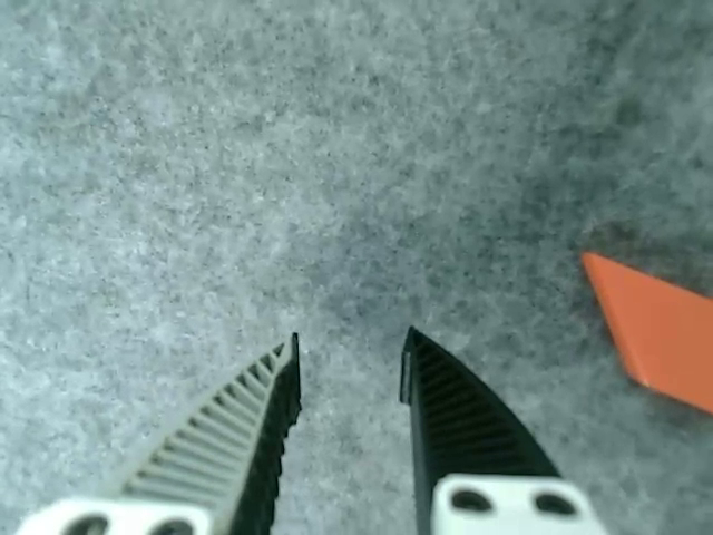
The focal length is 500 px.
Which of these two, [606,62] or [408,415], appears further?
[408,415]

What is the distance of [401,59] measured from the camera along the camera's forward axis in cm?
12.6

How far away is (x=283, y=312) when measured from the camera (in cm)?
14.2

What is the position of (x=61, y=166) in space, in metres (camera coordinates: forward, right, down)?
(0.141, -0.082, -0.029)

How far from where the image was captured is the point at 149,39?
131 mm

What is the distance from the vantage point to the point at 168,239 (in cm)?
14.2

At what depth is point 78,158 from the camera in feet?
0.459

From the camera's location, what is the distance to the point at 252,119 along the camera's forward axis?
0.133 m

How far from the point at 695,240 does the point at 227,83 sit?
0.413ft

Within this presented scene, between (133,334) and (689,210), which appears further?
(133,334)

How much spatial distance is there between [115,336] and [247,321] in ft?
0.134

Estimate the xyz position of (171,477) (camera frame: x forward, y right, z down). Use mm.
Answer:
(80, -29, 33)

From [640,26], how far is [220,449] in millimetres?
131

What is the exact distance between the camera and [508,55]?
0.123m

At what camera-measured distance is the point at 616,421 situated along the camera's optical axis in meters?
0.137

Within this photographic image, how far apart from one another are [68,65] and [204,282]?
0.068 meters

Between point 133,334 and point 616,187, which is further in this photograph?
point 133,334

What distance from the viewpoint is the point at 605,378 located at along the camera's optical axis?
135mm

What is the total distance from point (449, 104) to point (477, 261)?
41mm

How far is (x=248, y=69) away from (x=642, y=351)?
0.120m

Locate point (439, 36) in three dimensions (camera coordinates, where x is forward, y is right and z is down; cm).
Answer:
(12.4, 2.1, -5.7)
